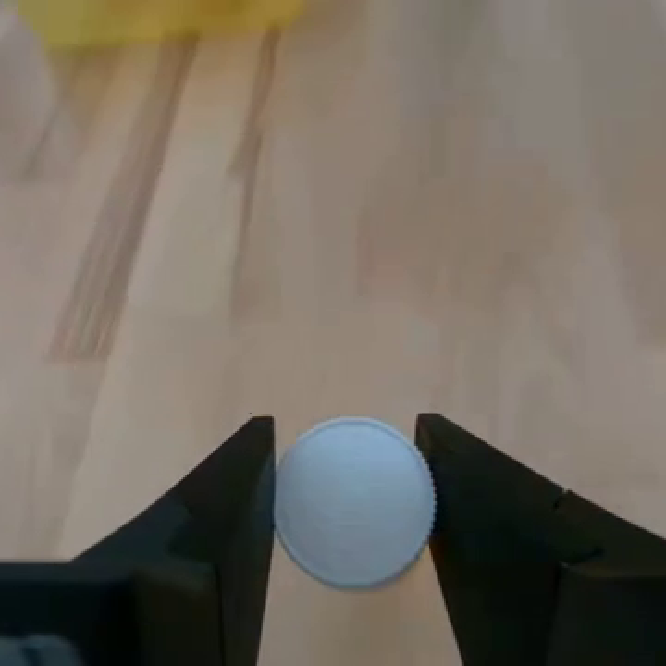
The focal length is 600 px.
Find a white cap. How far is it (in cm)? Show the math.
Location: (352, 505)
Endpoints: (354, 419), (354, 587)
Size in pixels = 587 − 419 = 168 px
Physical size ≈ 2.5 cm
Depth = focal length × physical size ÷ size in pixels = 600 × 2.5 ÷ 168 = 8.9 cm
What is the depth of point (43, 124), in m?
0.32
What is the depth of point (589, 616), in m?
0.05
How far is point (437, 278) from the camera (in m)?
0.22
